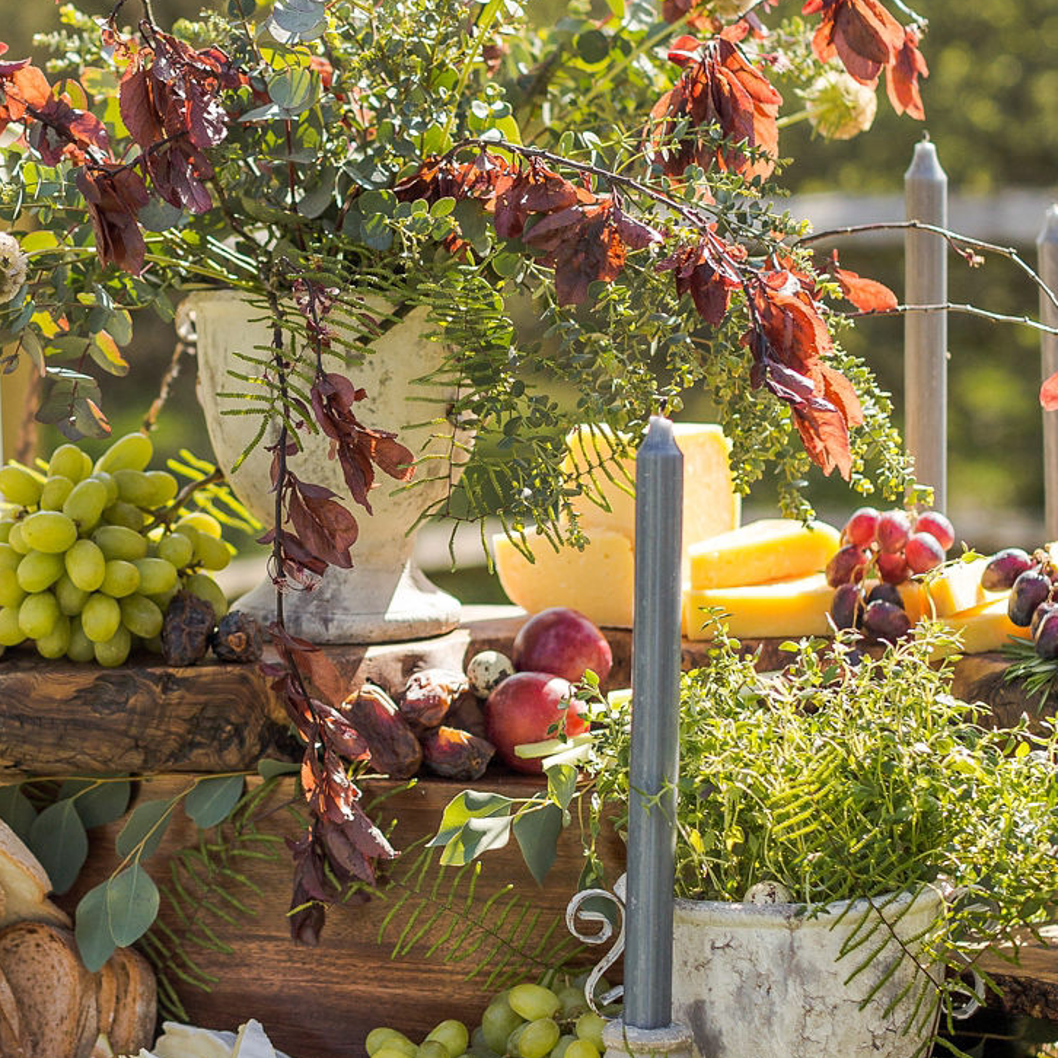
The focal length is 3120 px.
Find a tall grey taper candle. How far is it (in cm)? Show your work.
Position in the image: (653, 727)
Endpoints: (647, 1026), (663, 417)
Apparent size = √((663 − 647)² + (1026 − 417)²) = 609 px
True size ≈ 26.5 cm
Distance = focal length × true size / apparent size = 3120 × 26.5 / 609 = 135.8 cm
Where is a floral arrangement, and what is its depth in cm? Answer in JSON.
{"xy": [353, 163], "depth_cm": 147.2}
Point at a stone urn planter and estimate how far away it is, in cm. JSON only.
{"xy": [802, 1055], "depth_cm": 140.9}
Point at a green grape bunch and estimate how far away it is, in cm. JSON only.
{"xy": [96, 551], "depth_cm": 153.0}
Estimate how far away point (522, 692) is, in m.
1.552
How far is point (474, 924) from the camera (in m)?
1.544
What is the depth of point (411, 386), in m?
1.574
